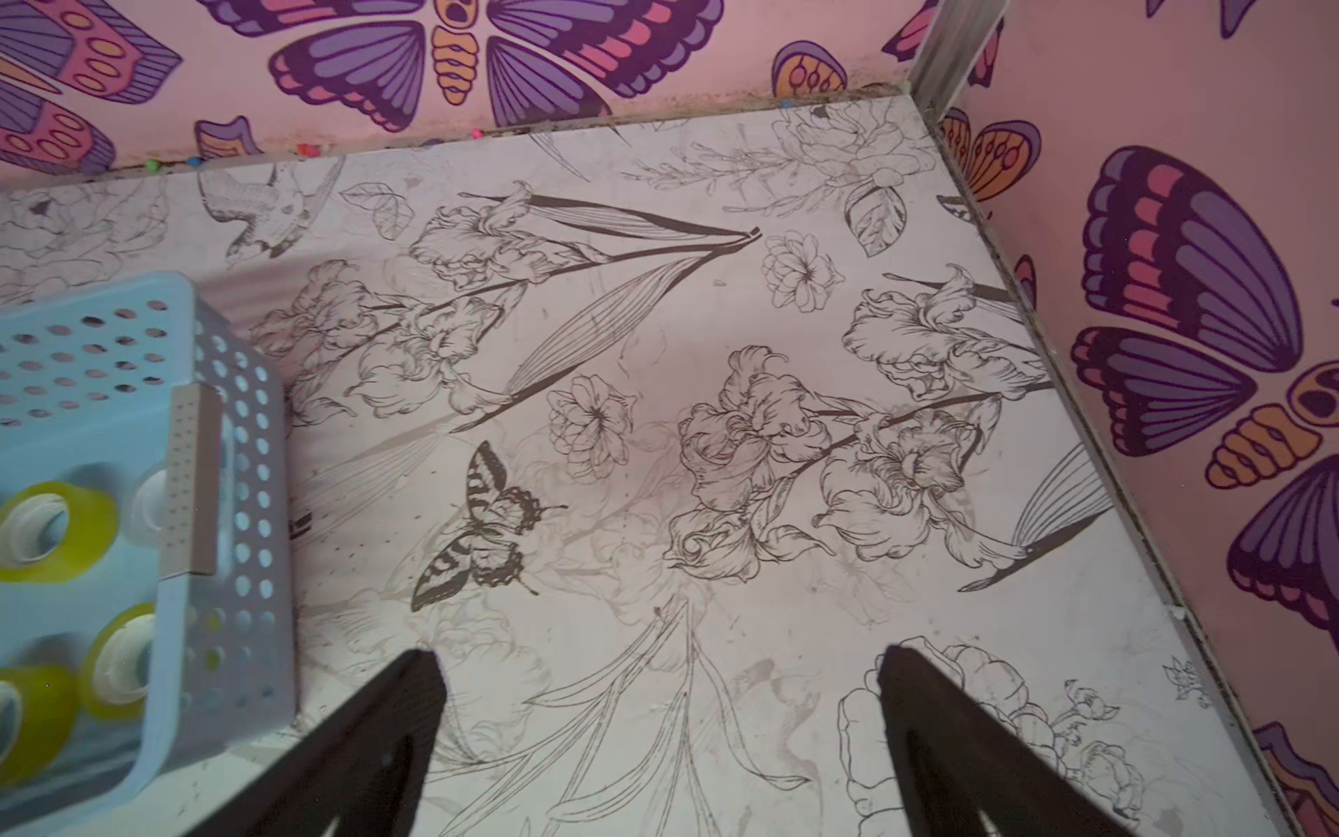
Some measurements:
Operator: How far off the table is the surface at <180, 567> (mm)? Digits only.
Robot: 80
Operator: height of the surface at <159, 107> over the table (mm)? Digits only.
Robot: 22
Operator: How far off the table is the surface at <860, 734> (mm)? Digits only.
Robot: 0
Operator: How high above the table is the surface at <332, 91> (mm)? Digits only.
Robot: 22
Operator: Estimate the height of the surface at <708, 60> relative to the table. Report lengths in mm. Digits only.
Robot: 20
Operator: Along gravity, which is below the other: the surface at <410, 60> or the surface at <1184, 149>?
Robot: surface at <410, 60>
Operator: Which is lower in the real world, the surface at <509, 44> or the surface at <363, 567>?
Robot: surface at <363, 567>
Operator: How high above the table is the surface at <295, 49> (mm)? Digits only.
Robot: 50
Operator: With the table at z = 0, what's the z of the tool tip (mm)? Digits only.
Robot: 162
